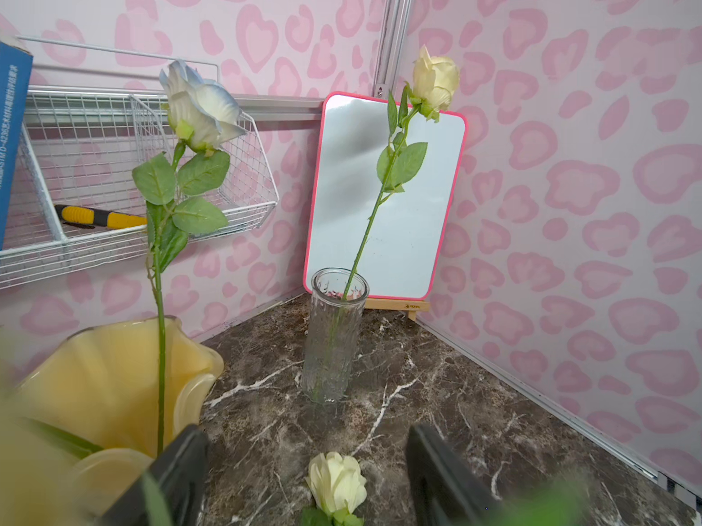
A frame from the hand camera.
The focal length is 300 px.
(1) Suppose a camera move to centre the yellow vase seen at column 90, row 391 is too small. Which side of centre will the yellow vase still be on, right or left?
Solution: left
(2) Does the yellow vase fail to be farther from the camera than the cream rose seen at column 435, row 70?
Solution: yes
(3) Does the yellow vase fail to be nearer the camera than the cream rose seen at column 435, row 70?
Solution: no
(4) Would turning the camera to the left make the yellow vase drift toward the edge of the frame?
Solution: no
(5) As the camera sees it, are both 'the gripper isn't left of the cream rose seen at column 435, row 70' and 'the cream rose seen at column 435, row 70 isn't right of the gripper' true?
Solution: no
